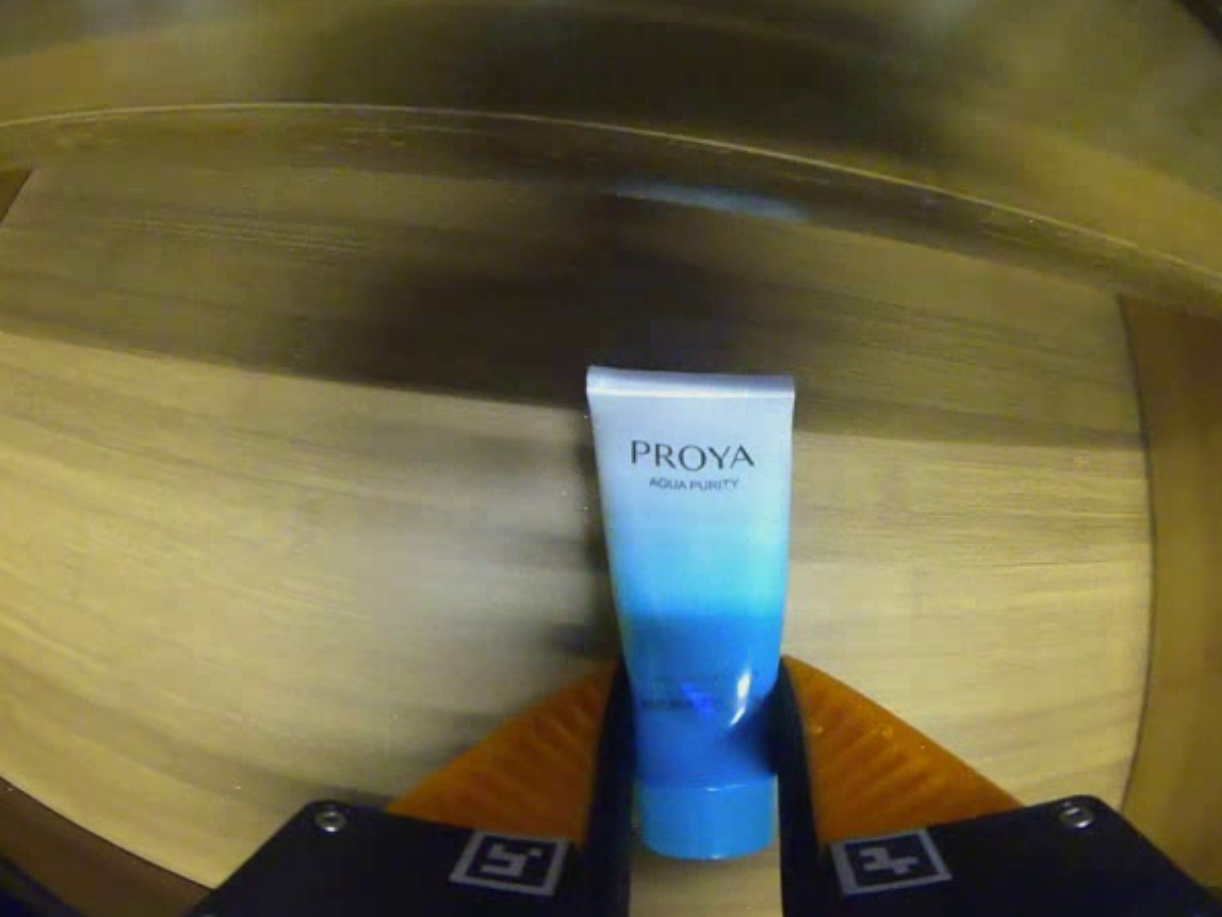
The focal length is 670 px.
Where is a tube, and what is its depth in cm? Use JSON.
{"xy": [693, 589], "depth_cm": 11.9}
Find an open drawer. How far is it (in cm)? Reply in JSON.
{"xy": [192, 528], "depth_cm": 15.3}
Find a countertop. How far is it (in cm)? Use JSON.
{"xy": [599, 19], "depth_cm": 9.2}
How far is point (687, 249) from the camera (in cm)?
21.6
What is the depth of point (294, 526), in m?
0.162
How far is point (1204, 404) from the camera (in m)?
0.200
